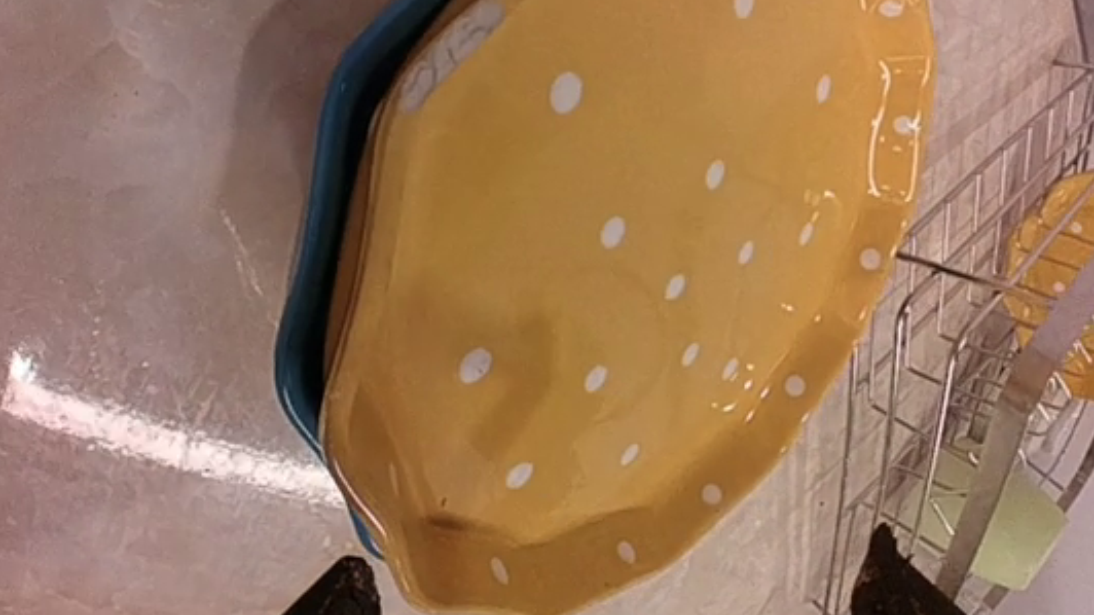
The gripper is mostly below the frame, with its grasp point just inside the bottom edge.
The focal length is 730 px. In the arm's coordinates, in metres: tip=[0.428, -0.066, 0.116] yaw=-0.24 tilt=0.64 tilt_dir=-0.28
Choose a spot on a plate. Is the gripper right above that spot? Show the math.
Plate: at (638, 204)
Where the gripper would land: (446, 406)
Error right in the picture ≈ 0.050 m
Error up in the picture ≈ 0.024 m
Picture right, in the arm's axes = (cos(yaw), sin(yaw)) = (cos(-0.24), sin(-0.24)) = (0.971, -0.238)
Picture up, in the arm's axes = (-sin(yaw), cos(yaw)) = (0.238, 0.971)
Move = error right · picture right + error up · picture up = 0.050 · (0.971, -0.238) + 0.024 · (0.238, 0.971) = (0.054, 0.011) m
Target = tip + move = (0.428, -0.066) + (0.054, 0.011) = (0.482, -0.055) m
Length of the move = √(0.054² + 0.011²) = 0.055 m
Lined up (within 0.02 m)? 0.055 ≥ 0.02, so no
